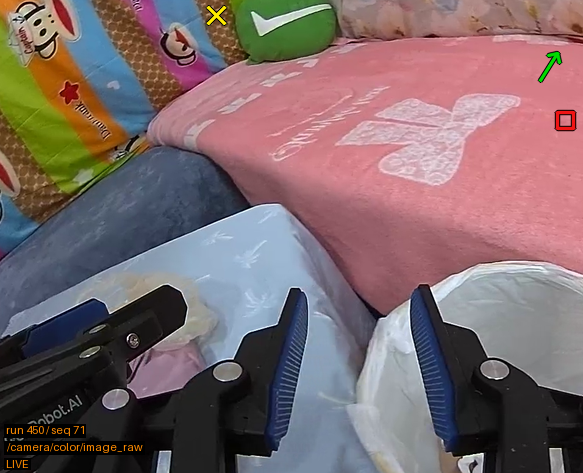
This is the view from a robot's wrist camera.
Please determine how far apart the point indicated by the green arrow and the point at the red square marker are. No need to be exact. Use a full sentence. The straight-line distance between the point indicated by the green arrow and the point at the red square marker is 32 cm.
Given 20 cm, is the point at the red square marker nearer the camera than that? no
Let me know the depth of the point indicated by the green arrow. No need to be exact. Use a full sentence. The point indicated by the green arrow has a depth from the camera of 58 cm.
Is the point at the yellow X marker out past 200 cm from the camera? no
